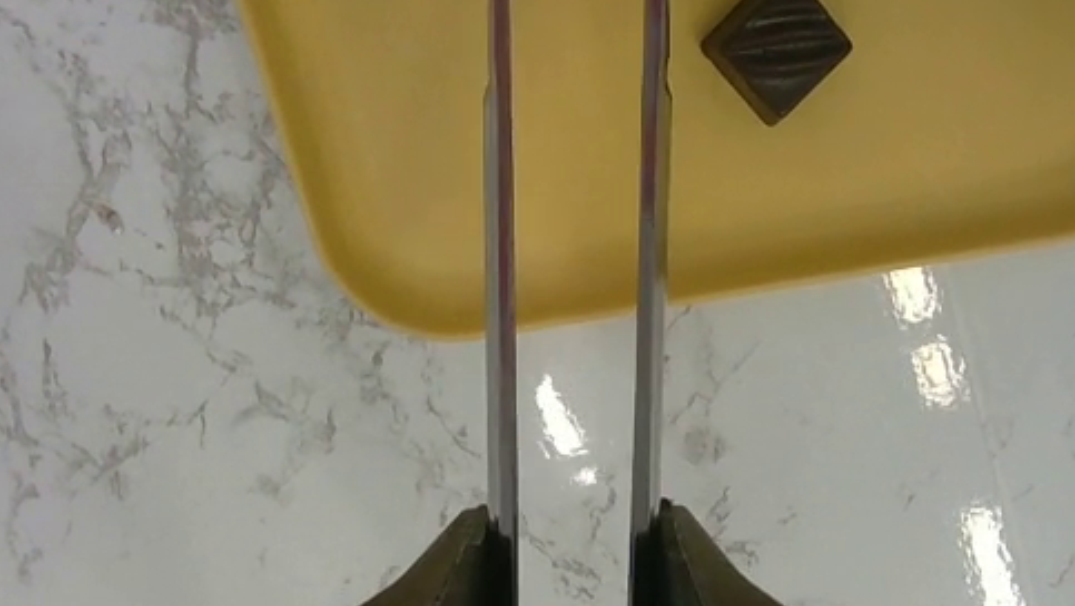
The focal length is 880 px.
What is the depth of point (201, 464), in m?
0.268
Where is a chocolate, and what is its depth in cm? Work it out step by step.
Pixel: (780, 41)
Endpoints: (738, 5), (817, 84)
Apparent size = sqrt((817 - 738)**2 + (84 - 5)**2) = 112 px
Real size ~ 2.5 cm
Depth = focal length * real size / apparent size = 880 * 2.5 / 112 = 19.6 cm
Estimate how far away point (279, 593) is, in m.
0.290
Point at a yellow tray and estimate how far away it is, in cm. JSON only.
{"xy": [1007, 108], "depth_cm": 21.5}
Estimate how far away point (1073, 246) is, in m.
0.233
